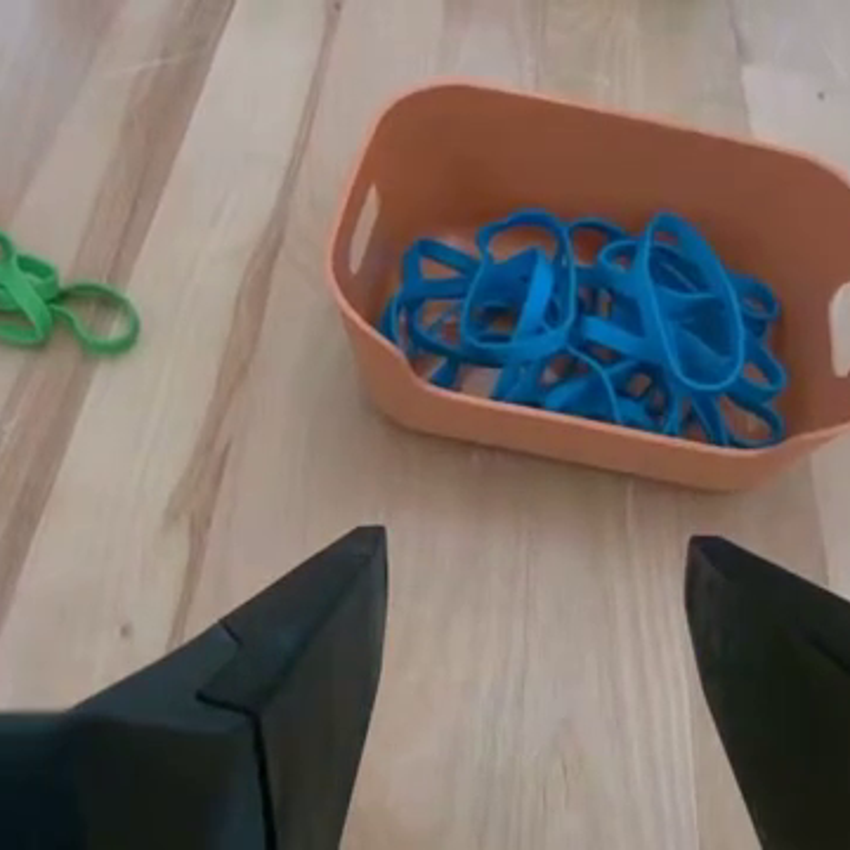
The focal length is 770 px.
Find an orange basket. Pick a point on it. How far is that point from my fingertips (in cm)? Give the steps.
Where the fingertips would meet: pixel (547, 558), depth ≈ 10.9 cm
Orange basket: pixel (482, 152), depth ≈ 25.2 cm
Forward = object depth − fingertip depth = 25.2 − 10.9 = 14.3 cm
Right of the fingertips ≈ -0.7 cm
Down from the fingertips ≈ -10.9 cm
Total distance = √(forward² + right² + down²) = √(14.3² + (-0.7)² + (-10.9)²) = 18.0 cm
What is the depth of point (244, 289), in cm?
26.2
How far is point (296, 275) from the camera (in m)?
0.268
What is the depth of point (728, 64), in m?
0.357
